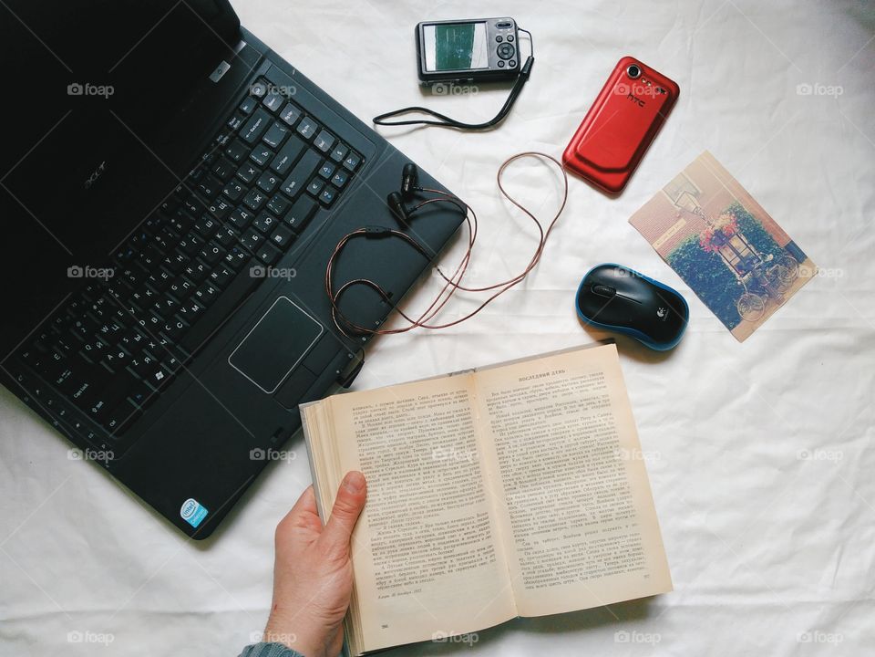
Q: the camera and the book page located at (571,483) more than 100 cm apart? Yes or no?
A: no
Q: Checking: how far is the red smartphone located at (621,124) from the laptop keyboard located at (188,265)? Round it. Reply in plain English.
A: Straight line: 39 cm.
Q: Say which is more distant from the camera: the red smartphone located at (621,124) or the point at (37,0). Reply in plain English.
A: Farther: the red smartphone located at (621,124)
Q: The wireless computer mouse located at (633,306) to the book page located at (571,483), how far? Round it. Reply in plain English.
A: Somewhere around 16 cm.
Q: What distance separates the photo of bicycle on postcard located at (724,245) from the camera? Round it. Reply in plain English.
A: Roughly 75 cm.
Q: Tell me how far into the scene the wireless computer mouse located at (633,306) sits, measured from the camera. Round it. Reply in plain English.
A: It's about 72 cm away.
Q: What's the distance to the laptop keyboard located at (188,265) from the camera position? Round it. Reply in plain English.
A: Roughly 67 cm.
